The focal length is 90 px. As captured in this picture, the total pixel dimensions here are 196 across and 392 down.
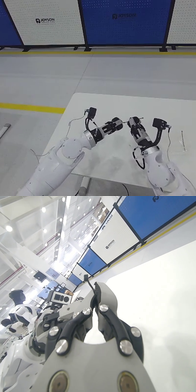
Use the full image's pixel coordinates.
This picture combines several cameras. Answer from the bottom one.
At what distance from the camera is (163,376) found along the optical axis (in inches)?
6.61

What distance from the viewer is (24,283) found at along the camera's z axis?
543.0cm

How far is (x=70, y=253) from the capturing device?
223.99 inches

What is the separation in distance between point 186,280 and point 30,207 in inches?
250.60

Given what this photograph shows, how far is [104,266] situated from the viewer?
324.7 centimetres

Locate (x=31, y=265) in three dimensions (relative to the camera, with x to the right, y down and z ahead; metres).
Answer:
(-3.673, -1.614, 4.435)

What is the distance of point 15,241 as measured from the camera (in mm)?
4096

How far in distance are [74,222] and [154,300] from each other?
7.069 metres

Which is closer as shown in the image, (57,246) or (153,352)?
(153,352)

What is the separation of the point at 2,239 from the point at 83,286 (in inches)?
157.51

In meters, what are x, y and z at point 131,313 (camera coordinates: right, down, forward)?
(0.124, 0.069, 0.313)

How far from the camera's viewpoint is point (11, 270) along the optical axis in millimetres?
4887

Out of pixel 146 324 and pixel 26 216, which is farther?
pixel 26 216

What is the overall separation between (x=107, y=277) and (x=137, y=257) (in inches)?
36.98

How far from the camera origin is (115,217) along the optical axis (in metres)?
1.928

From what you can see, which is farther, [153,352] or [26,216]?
[26,216]

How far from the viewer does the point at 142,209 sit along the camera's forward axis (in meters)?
1.636
